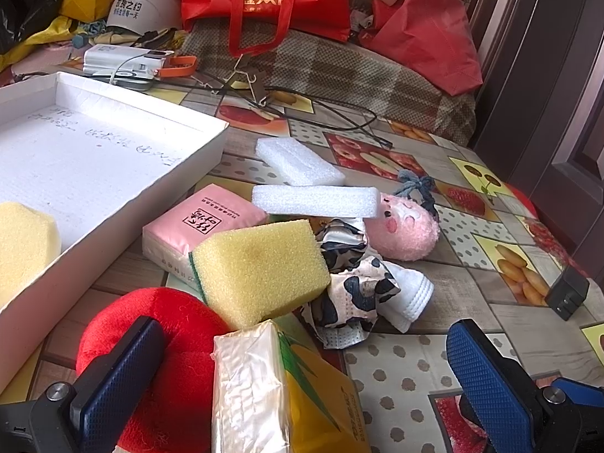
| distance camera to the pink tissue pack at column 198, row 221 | 0.195 m |
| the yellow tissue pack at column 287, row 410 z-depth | 0.088 m |
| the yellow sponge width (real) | 0.041 m |
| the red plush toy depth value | 0.104 m |
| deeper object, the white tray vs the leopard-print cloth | the white tray |
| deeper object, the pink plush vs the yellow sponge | the pink plush |
